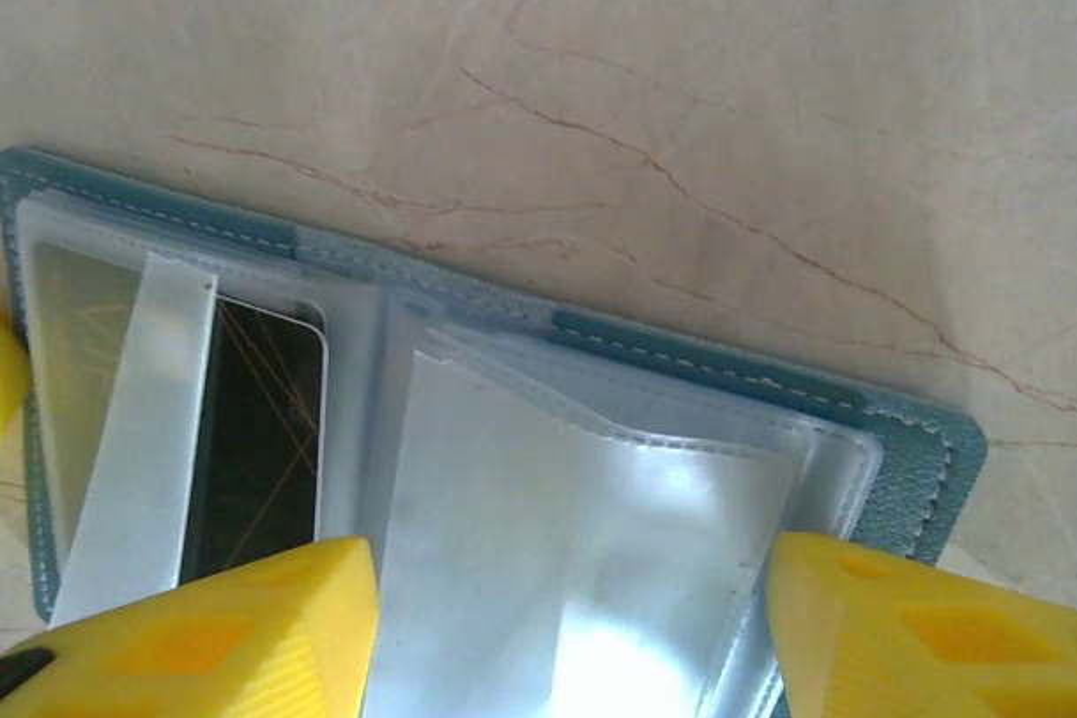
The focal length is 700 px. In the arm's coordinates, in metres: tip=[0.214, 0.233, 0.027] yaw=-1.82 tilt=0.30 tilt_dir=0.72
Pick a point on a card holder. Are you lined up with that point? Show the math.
Card holder: pixel (920, 474)
Spot straight below the gripper: (585, 528)
Gap right in the picture ≈ 0.045 m
Gap up in the picture ≈ 0.013 m
Picture right, in the arm's axes = (cos(yaw), sin(yaw)) = (cos(-1.82), sin(-1.82)) = (-0.247, -0.969)
Picture up, in the arm's axes = (-sin(yaw), cos(yaw)) = (0.969, -0.247)
Move = gap right × picture right + gap up × picture up = 0.045 × (-0.247, -0.969) + 0.013 × (0.969, -0.247) = (0.001, -0.047) m
Target = tip + move = (0.214, 0.233) + (0.001, -0.047) = (0.215, 0.186) m
Distance to move = √(0.001² + (-0.047)²) = 0.047 m
Lined up (within 0.02 m)? 0.047 ≥ 0.02, so no
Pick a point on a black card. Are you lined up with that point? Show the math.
Black card: pixel (255, 434)
Spot straight below the gripper: (585, 528)
Gap right in the picture ≈ -0.055 m
Gap up in the picture ≈ 0.009 m
Picture right, in the arm's axes = (cos(yaw), sin(yaw)) = (cos(-1.82), sin(-1.82)) = (-0.247, -0.969)
Picture up, in the arm's axes = (-sin(yaw), cos(yaw)) = (0.969, -0.247)
Move = gap right × picture right + gap up × picture up = -0.055 × (-0.247, -0.969) + 0.009 × (0.969, -0.247) = (0.022, 0.051) m
Target = tip + move = (0.214, 0.233) + (0.022, 0.051) = (0.236, 0.284) m
Distance to move = √(0.022² + 0.051²) = 0.056 m
Lined up (within 0.02 m)? 0.056 ≥ 0.02, so no
